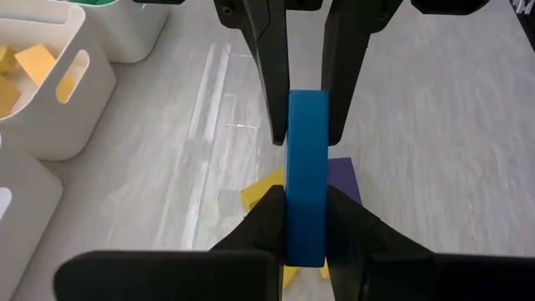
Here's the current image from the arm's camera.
length (the blue bar block near (307, 170)):
6 centimeters
camera-nearest of the blue bar block near (307, 170) and the yellow bar block near (10, 93):
the blue bar block
distance from the yellow bar block near (10, 93) to the blue bar block near (307, 170):
36 centimeters
